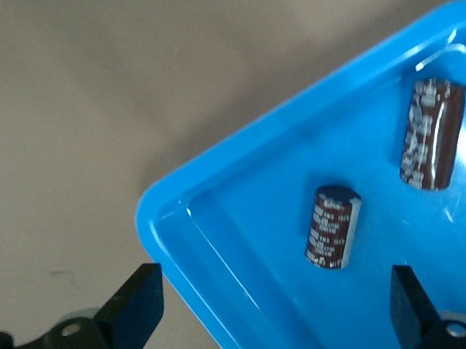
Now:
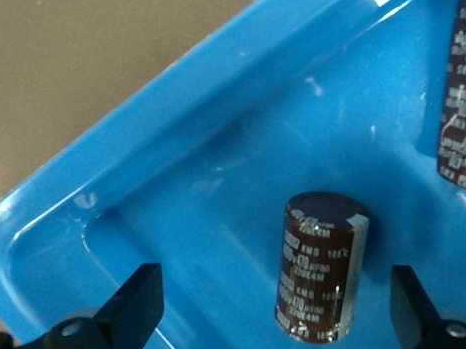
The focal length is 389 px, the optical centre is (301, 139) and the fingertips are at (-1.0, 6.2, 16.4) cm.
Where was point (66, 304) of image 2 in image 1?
[181, 248]
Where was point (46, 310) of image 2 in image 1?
[174, 250]
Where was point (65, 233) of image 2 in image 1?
[181, 205]
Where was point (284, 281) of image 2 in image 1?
[312, 233]
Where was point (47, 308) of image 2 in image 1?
[174, 249]
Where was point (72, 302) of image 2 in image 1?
[187, 249]
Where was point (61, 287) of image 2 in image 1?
[180, 238]
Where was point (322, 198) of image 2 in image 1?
[336, 188]
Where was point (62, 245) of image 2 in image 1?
[177, 212]
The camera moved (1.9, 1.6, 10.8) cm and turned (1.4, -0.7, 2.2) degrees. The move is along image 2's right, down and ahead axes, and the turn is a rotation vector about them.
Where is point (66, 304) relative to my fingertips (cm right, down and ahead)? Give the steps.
Same point in image 1: (181, 248)
Lens distortion: small
Without the rotation = (181, 248) rotated by (-1.4, 0.7, -2.2) degrees = (190, 262)
Parallax in x = 190 - 66 = 124 px
Pixels from centre = 190 - 301 = -111 px
Depth = (focal length · move right - pixels from centre · move ahead) / parallax = (389 · 1.9 - (-111) · 10.8) / 124 = (739.1 - (-1198.8)) / 124 = 1937.9 / 124 = 15.6 cm
Right of the camera = (x - centre x) · depth / focal length = (66 - 301) · 15.6 / 389 = -9.4 cm
Down from the camera = (y - centre y) · depth / focal length = (304 - 139) · 15.6 / 389 = 6.6 cm
From the fingertips = (right, down, depth) - fingertips = (-9.4, 6.6, 15.6) - (-1.0, 6.2, 16.4) = (-8.4, 0.4, -0.8) cm
Between the fingers? no
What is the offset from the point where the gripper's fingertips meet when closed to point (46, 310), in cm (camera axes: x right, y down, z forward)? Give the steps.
Same point in image 1: (174, 250)
Lens distortion: small
Without the rotation = (174, 250) rotated by (-1.4, 0.7, -2.2) degrees = (183, 265)
Parallax in x = 183 - 46 = 137 px
Pixels from centre = 183 - 301 = -118 px
Depth = (focal length · move right - pixels from centre · move ahead) / parallax = (389 · 1.9 - (-118) · 10.8) / 137 = (739.1 - (-1274.4)) / 137 = 2013.5 / 137 = 14.7 cm
Right of the camera ≈ -9.8 cm
Down from the camera ≈ 6.6 cm
From the fingertips = (right, down, depth) - fingertips = (-9.8, 6.6, 14.7) - (-1.0, 6.2, 16.4) = (-8.8, 0.4, -1.7) cm
Between the fingers? no
